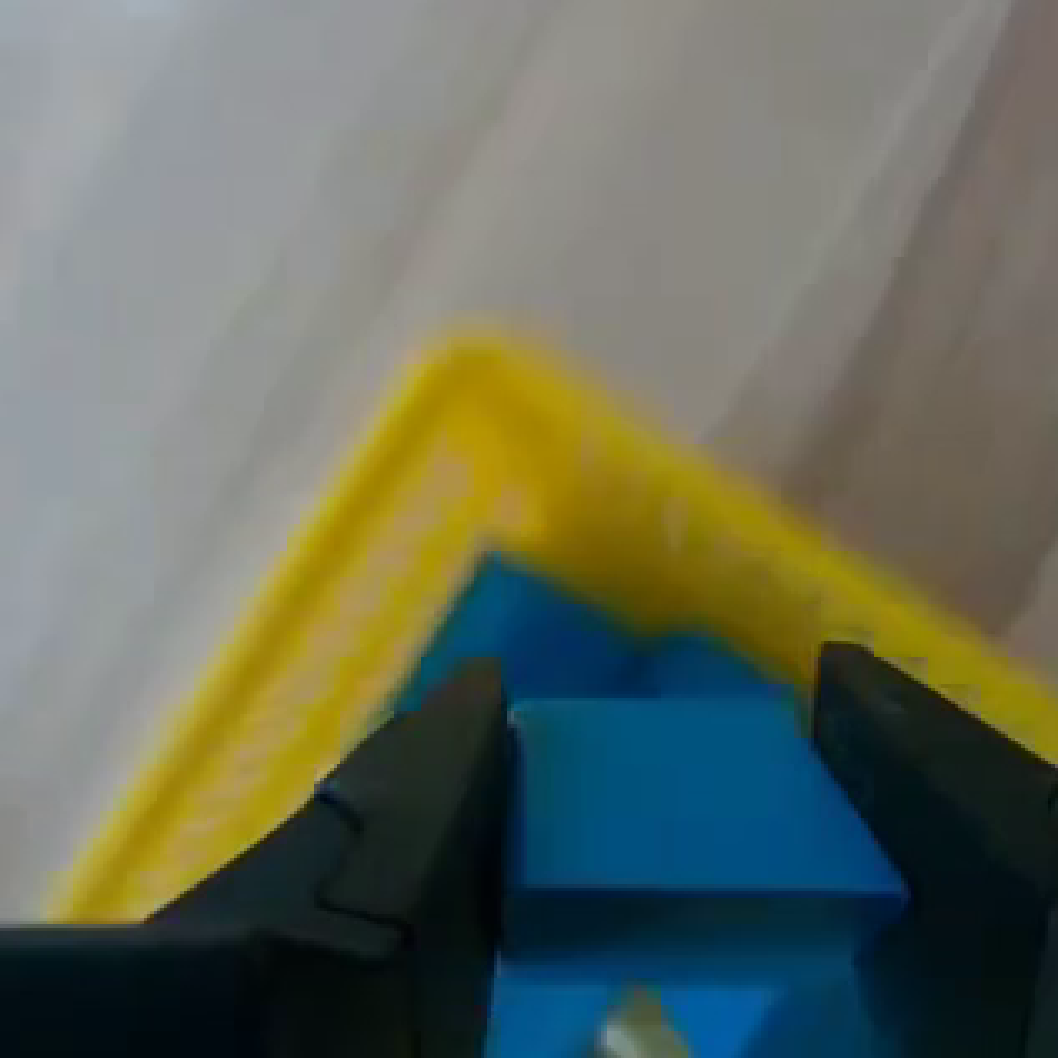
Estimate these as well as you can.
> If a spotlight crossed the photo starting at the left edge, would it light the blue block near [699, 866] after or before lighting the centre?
after
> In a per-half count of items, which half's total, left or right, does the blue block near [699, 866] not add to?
left
